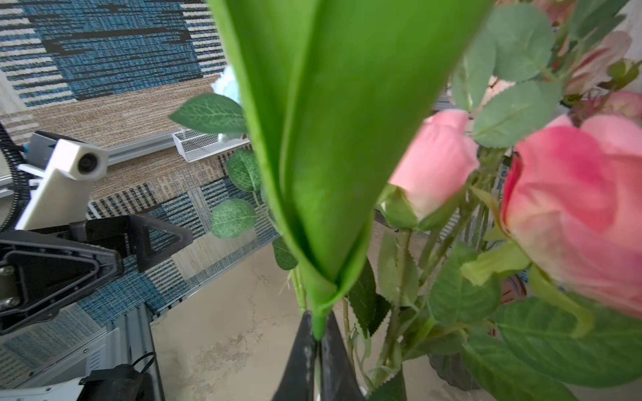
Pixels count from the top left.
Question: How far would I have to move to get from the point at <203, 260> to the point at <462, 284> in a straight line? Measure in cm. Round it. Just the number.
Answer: 78

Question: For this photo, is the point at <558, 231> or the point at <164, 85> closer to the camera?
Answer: point at <558, 231>

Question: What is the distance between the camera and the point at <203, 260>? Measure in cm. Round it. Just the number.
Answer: 74

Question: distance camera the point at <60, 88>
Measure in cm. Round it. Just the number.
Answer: 44

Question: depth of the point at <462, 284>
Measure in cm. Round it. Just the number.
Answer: 12

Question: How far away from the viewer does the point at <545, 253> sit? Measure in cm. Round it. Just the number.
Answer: 9

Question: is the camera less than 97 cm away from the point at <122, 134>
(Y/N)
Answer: Y

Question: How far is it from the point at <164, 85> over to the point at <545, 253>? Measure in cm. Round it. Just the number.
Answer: 70

